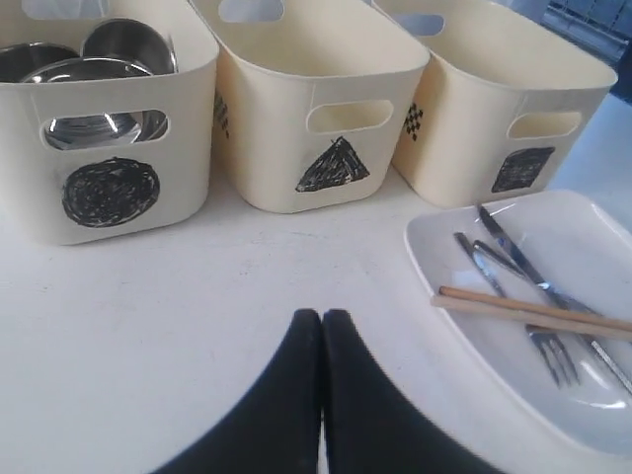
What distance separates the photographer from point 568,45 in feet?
1.645

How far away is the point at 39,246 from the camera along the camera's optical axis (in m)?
0.382

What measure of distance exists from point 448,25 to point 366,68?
0.166 meters

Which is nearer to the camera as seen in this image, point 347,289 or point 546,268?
point 347,289

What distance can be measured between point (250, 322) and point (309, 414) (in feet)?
0.938

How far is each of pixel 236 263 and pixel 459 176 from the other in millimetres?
221

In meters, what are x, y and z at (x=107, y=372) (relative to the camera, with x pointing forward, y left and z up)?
(0.309, 0.131, -0.099)

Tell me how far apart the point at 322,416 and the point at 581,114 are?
1.406ft

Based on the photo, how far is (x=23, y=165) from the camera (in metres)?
0.320

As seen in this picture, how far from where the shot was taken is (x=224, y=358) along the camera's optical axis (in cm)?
32.8

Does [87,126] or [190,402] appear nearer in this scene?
[190,402]

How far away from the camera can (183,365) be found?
0.320 meters

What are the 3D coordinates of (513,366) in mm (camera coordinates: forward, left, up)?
(345, -139, -107)

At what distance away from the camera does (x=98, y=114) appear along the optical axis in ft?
1.022

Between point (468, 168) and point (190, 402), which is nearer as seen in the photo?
point (190, 402)

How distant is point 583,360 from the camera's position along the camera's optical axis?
0.355 metres

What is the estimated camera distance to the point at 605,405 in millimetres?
329
